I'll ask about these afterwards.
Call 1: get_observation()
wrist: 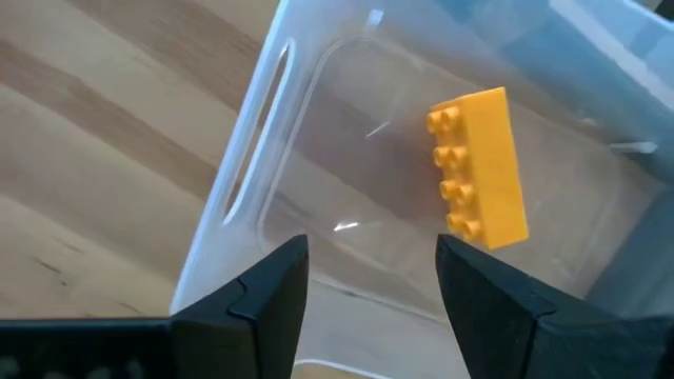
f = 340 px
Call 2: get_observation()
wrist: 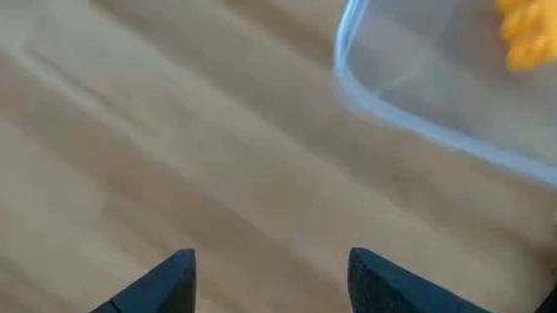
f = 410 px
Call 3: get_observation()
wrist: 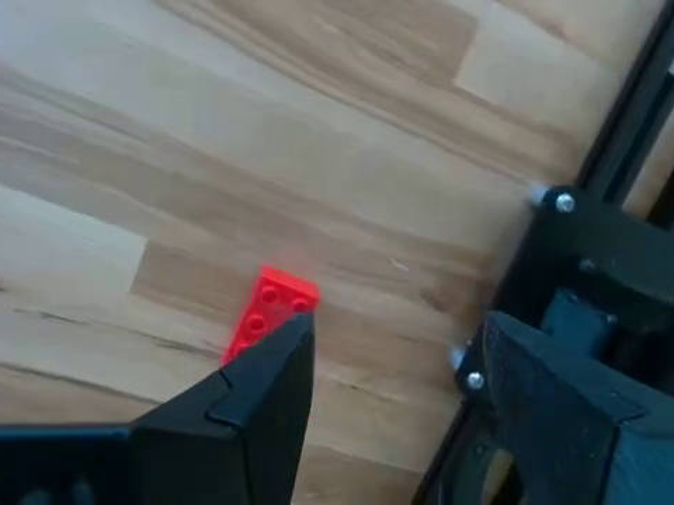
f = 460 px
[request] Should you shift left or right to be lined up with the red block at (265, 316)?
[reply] left
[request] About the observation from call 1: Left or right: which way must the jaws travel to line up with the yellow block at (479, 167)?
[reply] right
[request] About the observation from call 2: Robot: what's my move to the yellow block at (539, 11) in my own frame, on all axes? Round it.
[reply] 5 in to the right, 3 in up, 5 in forward
